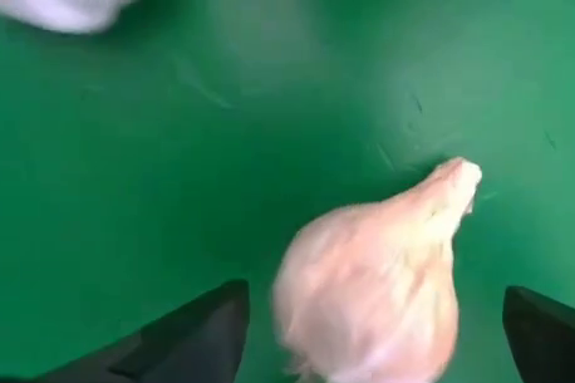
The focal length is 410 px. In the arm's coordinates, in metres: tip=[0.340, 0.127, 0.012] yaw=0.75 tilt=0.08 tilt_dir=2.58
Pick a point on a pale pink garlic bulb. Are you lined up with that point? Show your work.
Pale pink garlic bulb: at (372, 313)
Where the gripper would land: (382, 298)
Offset right in the picture: about -0.003 m
Offset up in the picture: about 0.008 m, ignoring height (the point only appears below the landing spot because of the viewpoint)
Picture right, in the arm's axes = (cos(yaw), sin(yaw)) = (cos(0.75), sin(0.75)) = (0.732, 0.682)
Picture up, in the arm's axes = (-sin(yaw), cos(yaw)) = (-0.682, 0.732)
Move = offset right * picture right + offset up * picture up = -0.003 * (0.732, 0.682) + 0.008 * (-0.682, 0.732) = (-0.008, 0.004) m
Target = tip + move = (0.340, 0.127) + (-0.008, 0.004) = (0.332, 0.131) m
Distance to move = sqrt((-0.008)^2 + 0.004^2) = 0.009 m
Lined up (within 0.02 m)? 0.009 < 0.02, so yes
